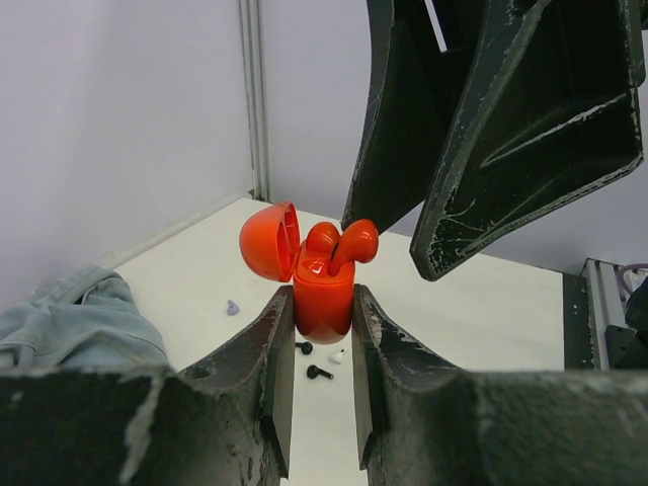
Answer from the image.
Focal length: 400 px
> Is the camera closer to point [613, 312] than to point [282, 209]? Return a boolean.
False
> Point [546, 344] further away than point [194, 147]? Return a boolean.
False
> Quick one: depth of point [484, 154]? A rough figure will do.
12 centimeters
